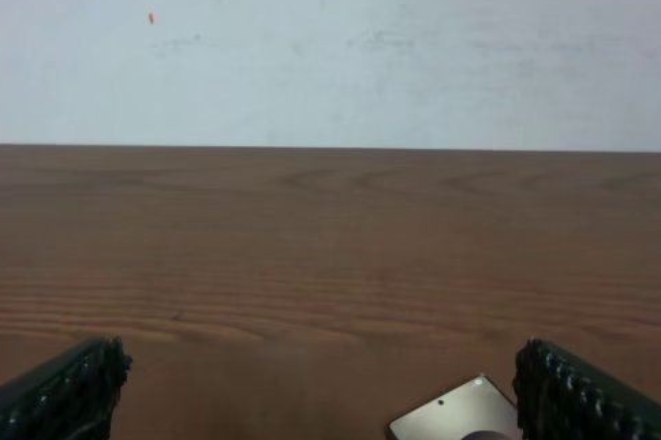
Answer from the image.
up/down move to align with the phone (tool frame): Down by 6.0 inches.
jaw tips to the phone forward along the gripper's pointing direction: 4.1 inches.
the phone horizontal offset from tool tip: Right by 3.3 inches.
